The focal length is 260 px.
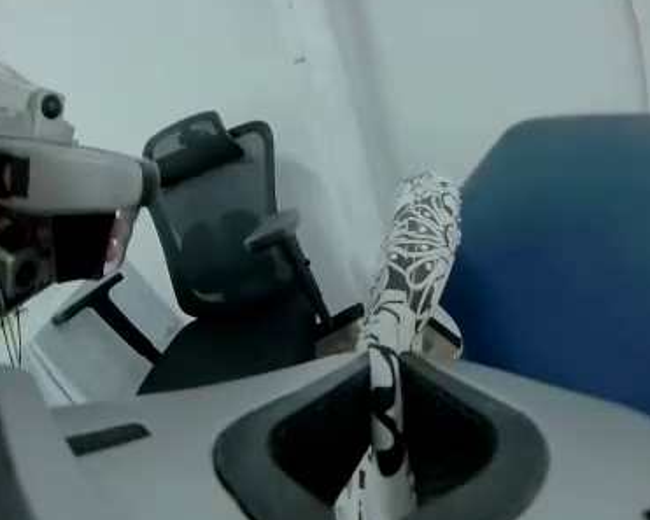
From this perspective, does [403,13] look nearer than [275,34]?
Yes

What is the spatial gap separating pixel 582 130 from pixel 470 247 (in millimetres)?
189

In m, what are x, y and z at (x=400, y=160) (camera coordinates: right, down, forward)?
(0.232, -0.317, 0.771)

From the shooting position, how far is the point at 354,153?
24.26 inches

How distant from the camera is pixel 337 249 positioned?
1.261 m

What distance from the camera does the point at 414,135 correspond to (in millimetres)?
655

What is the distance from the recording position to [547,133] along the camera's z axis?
0.187m

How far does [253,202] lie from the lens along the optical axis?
2.882 ft

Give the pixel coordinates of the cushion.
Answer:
[412,245]

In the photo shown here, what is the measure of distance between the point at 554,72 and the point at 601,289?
351 millimetres

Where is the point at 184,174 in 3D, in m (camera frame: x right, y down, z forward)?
(-0.495, -0.282, 0.867)

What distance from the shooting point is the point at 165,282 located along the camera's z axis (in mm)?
1081

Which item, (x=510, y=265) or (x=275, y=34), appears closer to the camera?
(x=510, y=265)

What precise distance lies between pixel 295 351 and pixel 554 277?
0.637m

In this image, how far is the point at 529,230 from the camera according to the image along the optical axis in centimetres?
21.5

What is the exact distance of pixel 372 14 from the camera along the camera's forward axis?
55.6 centimetres

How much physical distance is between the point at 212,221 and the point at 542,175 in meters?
0.925

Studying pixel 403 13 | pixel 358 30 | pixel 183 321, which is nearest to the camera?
pixel 403 13
